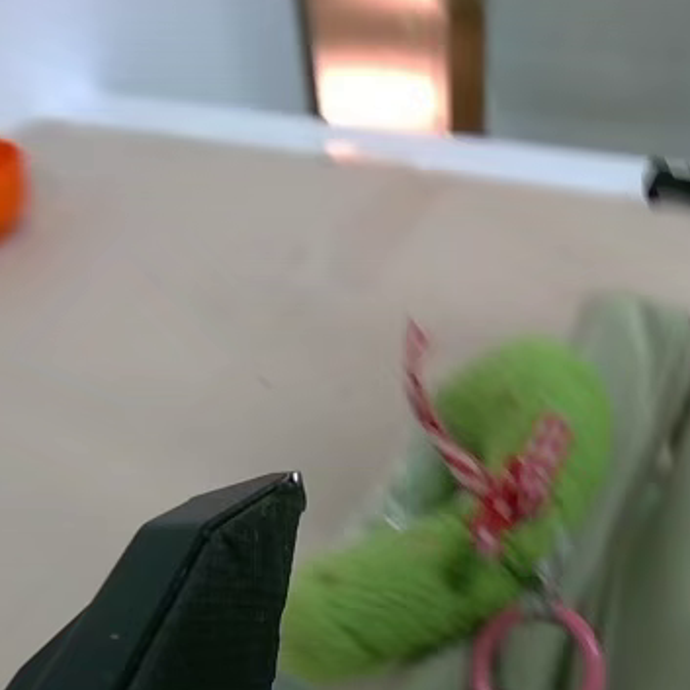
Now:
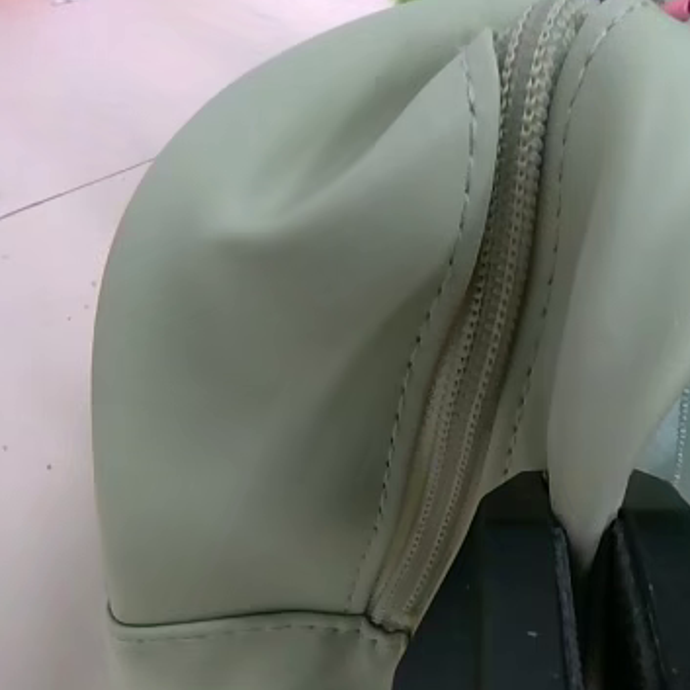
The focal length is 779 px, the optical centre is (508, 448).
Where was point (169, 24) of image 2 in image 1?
[28, 404]
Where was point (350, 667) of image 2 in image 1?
out of view
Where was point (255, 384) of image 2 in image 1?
out of view
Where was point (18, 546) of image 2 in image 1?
out of view
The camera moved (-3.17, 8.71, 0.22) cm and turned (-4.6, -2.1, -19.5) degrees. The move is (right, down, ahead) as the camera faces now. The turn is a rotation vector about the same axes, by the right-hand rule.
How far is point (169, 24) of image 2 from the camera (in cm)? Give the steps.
Same point in image 1: (28, 404)
Lens distortion: too large to triangulate
Estimated depth: about 40.1 cm
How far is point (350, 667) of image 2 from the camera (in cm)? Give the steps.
Same point in image 1: out of view, so can't triangulate
Estimated depth: about 12.2 cm
